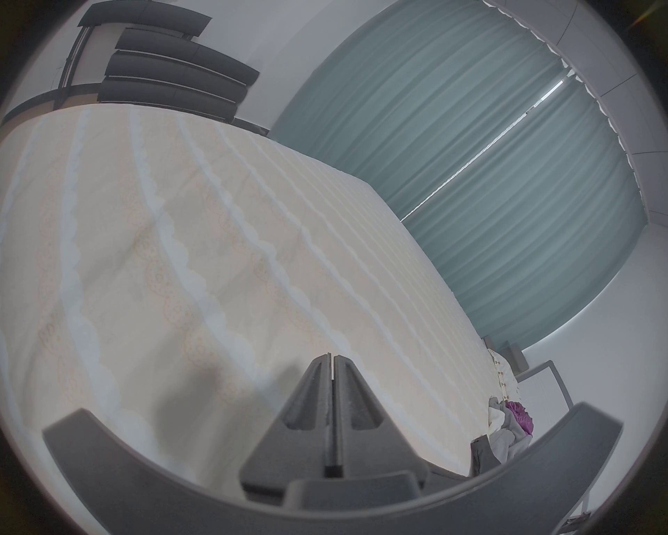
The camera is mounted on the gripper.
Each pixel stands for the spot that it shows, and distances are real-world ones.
[INFO] direct distance the point at x=424, y=255–the point at x=375, y=238: 724 mm
[INFO] true distance the point at x=300, y=248 to the point at x=464, y=301: 1657 mm
[INFO] the point at x=424, y=255 depth (from camera): 1031 mm
